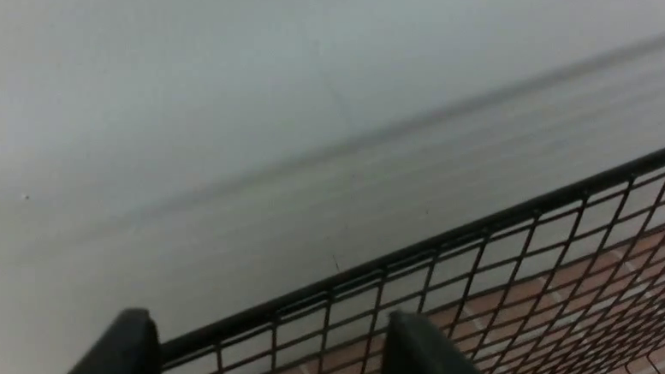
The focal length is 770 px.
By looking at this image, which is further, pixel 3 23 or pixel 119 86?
pixel 119 86

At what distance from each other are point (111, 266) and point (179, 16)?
0.350ft

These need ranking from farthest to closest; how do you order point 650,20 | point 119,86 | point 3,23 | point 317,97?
1. point 650,20
2. point 317,97
3. point 119,86
4. point 3,23

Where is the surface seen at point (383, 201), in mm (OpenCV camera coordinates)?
(20, 6, 299)

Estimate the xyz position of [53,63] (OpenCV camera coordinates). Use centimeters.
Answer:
(-6.5, -2.9, 17.4)

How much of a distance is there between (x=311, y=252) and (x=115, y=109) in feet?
0.428

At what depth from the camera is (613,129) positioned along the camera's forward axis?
0.332m

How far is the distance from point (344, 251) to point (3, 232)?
0.144 meters

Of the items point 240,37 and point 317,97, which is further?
point 317,97

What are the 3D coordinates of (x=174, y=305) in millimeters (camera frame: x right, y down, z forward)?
(-61, 46, 295)

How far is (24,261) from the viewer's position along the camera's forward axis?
23.1 centimetres

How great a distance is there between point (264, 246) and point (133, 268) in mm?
51

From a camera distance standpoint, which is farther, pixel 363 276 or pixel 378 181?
pixel 378 181

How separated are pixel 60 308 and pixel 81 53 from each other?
0.119 m

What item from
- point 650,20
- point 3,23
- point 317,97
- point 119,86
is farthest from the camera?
point 650,20

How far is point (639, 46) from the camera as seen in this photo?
0.937 feet

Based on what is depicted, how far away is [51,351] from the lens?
0.936 feet

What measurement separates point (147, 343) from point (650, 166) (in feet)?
0.450

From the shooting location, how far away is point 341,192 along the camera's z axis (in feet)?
0.915

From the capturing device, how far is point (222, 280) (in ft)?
0.967

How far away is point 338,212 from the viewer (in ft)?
0.952

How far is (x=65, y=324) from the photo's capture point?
0.890ft

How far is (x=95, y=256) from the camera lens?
24.5 cm
